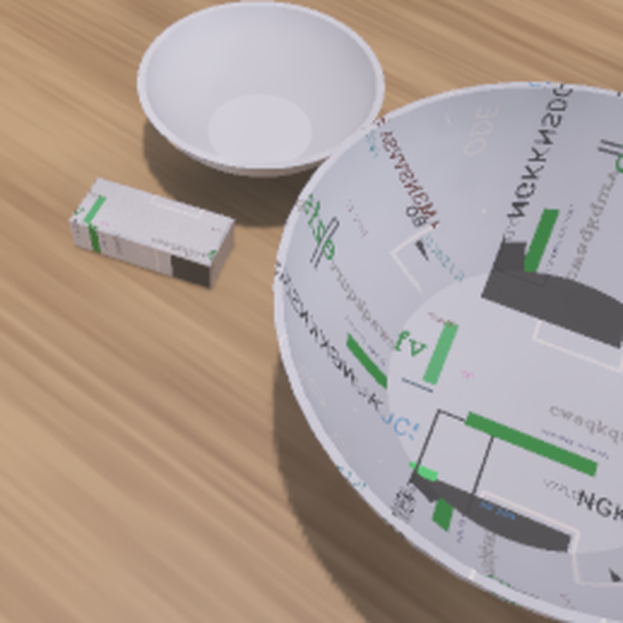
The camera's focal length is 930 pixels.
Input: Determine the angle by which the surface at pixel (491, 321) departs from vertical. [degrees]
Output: roughly 90 degrees
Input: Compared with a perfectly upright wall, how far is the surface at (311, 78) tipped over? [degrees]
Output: roughly 45 degrees
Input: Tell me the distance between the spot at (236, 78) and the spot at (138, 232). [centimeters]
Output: roughly 8.7 cm
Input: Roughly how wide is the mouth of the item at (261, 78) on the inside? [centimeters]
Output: roughly 8.2 cm
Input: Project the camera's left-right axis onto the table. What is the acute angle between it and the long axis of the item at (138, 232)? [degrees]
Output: roughly 19 degrees
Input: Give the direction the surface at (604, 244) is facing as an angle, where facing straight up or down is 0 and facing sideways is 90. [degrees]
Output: roughly 50 degrees
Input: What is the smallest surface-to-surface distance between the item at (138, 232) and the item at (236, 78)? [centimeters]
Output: roughly 1.4 cm
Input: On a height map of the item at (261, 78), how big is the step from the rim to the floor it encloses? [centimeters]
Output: roughly 2.6 cm
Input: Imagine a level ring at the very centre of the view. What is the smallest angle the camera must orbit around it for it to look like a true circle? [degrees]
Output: roughly 34 degrees
